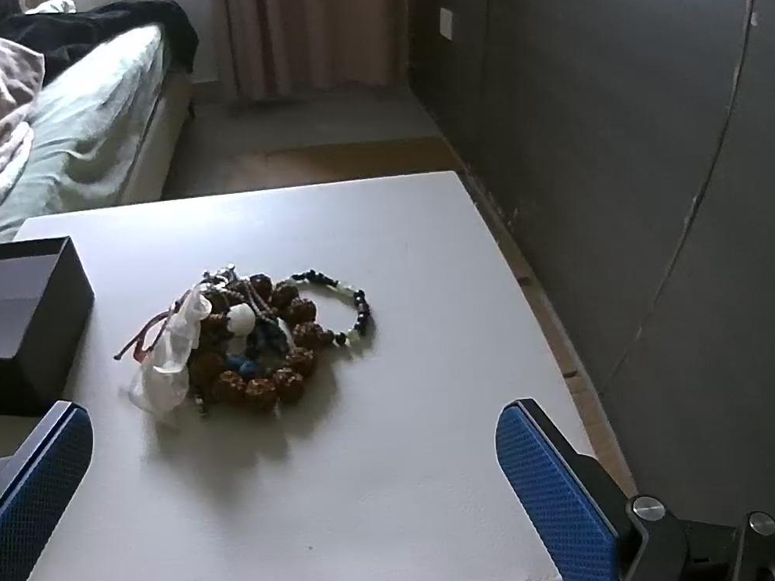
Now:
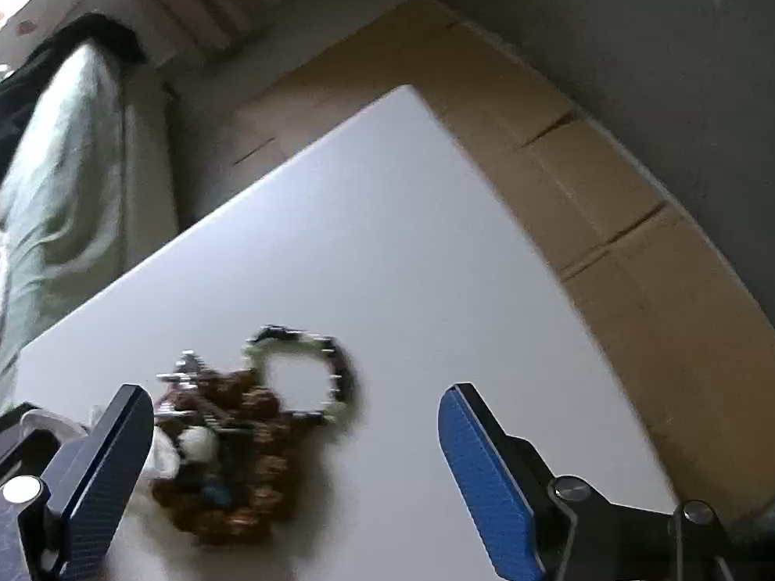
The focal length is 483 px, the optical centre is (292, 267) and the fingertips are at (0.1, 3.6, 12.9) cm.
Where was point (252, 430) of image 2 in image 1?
[286, 327]
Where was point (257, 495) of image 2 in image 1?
[279, 372]
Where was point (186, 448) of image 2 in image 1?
[230, 318]
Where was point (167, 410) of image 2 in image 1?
[218, 287]
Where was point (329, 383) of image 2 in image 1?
[355, 319]
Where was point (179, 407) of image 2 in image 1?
[230, 288]
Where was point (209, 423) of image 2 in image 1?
[253, 307]
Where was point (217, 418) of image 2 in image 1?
[260, 307]
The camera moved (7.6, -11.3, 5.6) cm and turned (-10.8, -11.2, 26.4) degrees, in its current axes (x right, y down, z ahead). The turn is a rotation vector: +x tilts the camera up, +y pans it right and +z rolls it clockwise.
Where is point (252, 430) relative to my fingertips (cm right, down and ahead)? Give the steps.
In image 1: (286, 327)
Lens distortion: small
Without the rotation = (286, 327) rotated by (10.8, 11.2, -26.4) degrees = (385, 213)
Parallax in y = 213 - 430 = -217 px
Pixels from centre = 213 - 267 = -54 px
Depth = (focal length * move down - pixels from centre * move ahead) / parallax = (483 * (-11.3) - (-54) * 5.6) / (-217) = (-5457.9 - (-302.4)) / (-217) = -5155.5 / (-217) = 23.8 cm
Right of the camera: about -2.0 cm
Down from the camera: about 8.4 cm
Offset = (right, down, depth) - fingertips = (-2.0, 8.4, 23.8) - (0.1, 3.6, 12.9) = (-2.1, 4.8, 10.9) cm
Between the fingers? no
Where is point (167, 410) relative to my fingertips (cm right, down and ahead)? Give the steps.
In image 1: (218, 287)
Lens distortion: small
Without the rotation = (218, 287) rotated by (10.8, 11.2, -26.4) degrees = (306, 208)
Parallax in y = 208 - 410 = -202 px
Pixels from centre = 208 - 267 = -59 px
Depth = (focal length * move down - pixels from centre * move ahead) / parallax = (483 * (-11.3) - (-59) * 5.6) / (-202) = (-5457.9 - (-330.4)) / (-202) = -5127.5 / (-202) = 25.4 cm
Right of the camera: about -6.9 cm
Down from the camera: about 7.9 cm
Offset = (right, down, depth) - fingertips = (-6.9, 7.9, 25.4) - (0.1, 3.6, 12.9) = (-7.0, 4.3, 12.5) cm
Between the fingers? no
